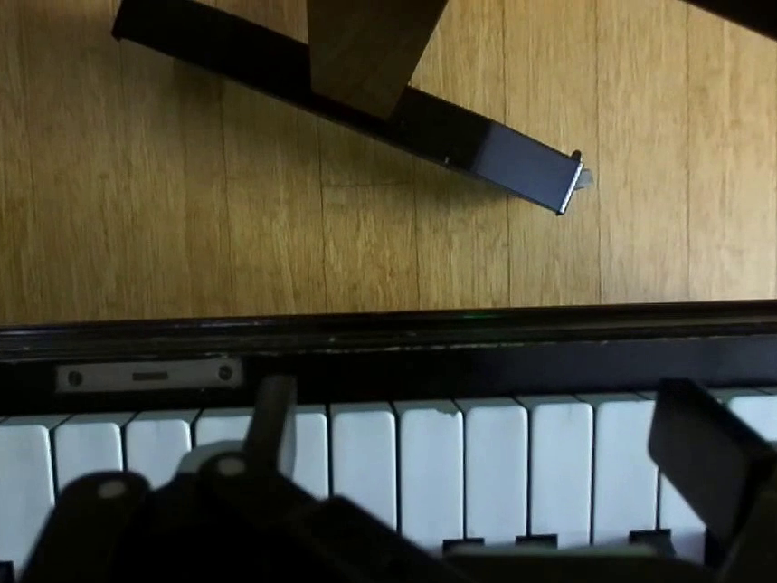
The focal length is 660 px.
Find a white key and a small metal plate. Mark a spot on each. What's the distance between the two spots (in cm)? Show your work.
White key: pixel (496, 415), depth ≈ 23.2 cm
Small metal plate: pixel (218, 372), depth ≈ 24.7 cm
Offset in the image plane ≈ 10.1 cm
Depth offset = 24.7 - 23.2 = 1.5 cm
Distance = sqrt(offset in the image plane^2 + depth offset^2) = sqrt(10.1^2 + 1.5^2) = 10.2 cm
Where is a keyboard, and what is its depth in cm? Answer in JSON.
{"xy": [487, 460], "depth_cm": 23.4}
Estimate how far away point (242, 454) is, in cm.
12.1
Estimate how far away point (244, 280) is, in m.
0.953
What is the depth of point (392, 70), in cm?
69.3
